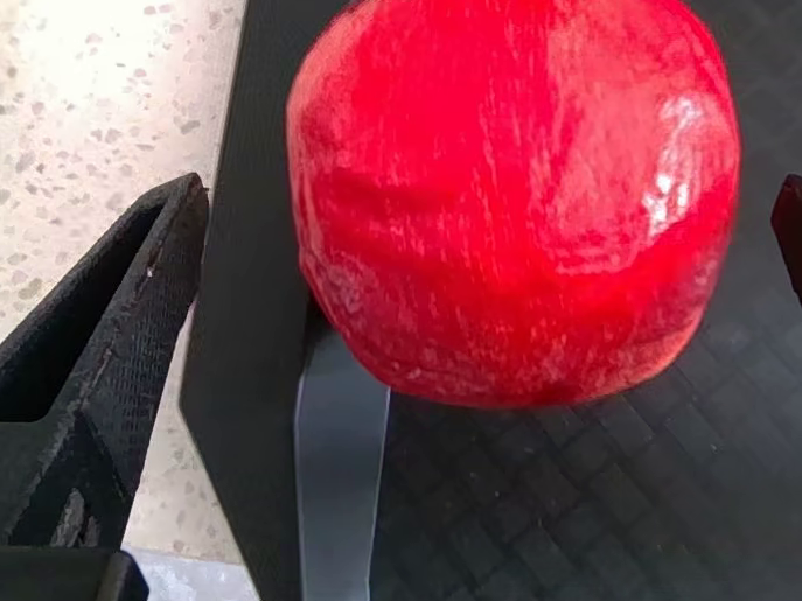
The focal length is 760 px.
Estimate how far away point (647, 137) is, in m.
0.103
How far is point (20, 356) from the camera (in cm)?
8.3
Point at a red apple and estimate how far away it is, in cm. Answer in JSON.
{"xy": [509, 121], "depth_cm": 10.2}
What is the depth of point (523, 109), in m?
0.102
